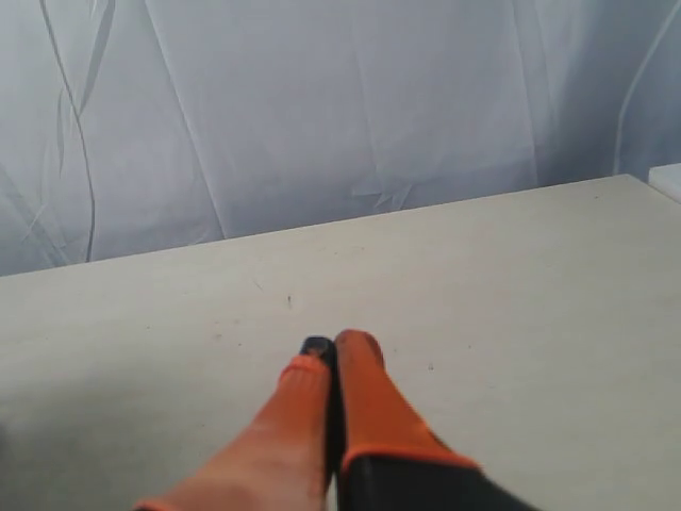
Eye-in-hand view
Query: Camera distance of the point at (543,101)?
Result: That's 59.1 centimetres.
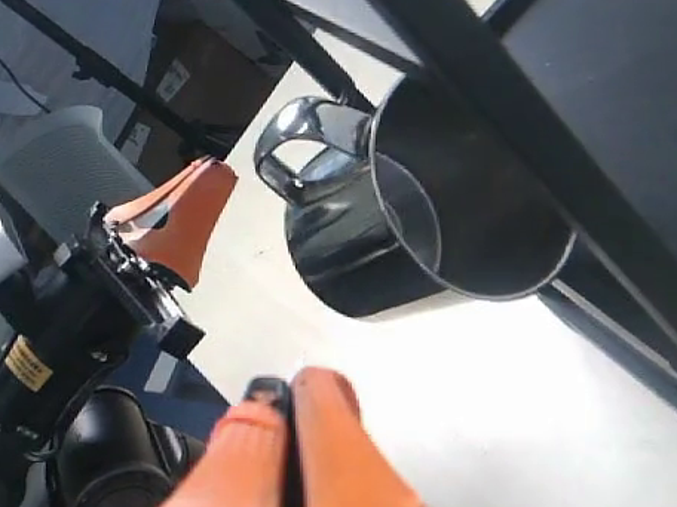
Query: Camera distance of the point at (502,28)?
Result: That's 39.3 centimetres.
